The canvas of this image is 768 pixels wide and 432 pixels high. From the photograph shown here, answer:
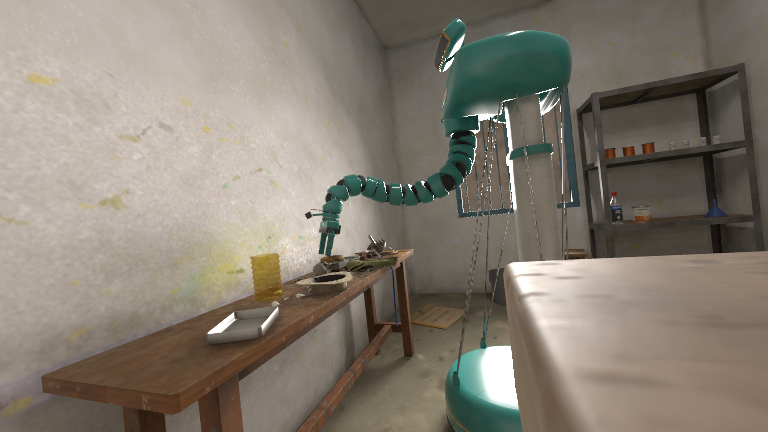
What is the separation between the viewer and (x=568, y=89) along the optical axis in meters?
2.577

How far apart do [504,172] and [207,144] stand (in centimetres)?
434.8

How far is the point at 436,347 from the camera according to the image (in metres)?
1.813

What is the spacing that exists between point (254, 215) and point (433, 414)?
1.089 meters

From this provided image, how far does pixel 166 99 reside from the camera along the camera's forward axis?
32.76 inches

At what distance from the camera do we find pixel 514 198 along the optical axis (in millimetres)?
1071

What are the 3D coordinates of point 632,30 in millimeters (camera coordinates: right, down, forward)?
(2056, -1535, 2417)

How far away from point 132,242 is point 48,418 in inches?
14.15

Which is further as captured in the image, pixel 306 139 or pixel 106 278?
pixel 306 139

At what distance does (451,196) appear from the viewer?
9.615ft

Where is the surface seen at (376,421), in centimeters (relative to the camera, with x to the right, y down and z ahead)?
(-3.1, 85.2, 121.1)

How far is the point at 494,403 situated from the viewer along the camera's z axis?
3.116 feet

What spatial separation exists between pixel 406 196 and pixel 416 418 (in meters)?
0.916

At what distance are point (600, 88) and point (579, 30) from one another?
0.543 m

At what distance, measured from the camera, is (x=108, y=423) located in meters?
0.640

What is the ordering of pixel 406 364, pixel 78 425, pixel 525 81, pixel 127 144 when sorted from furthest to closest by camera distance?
pixel 406 364 → pixel 525 81 → pixel 127 144 → pixel 78 425

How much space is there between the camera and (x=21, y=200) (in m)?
0.551

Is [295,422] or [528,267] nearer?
[528,267]

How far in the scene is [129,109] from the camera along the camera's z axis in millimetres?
740

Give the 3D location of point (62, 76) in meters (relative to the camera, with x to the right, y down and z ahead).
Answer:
(-0.688, -0.298, 0.625)

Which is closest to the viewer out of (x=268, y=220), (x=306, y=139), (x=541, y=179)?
(x=541, y=179)

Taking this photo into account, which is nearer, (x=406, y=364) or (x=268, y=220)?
(x=268, y=220)

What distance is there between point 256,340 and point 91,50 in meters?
0.767
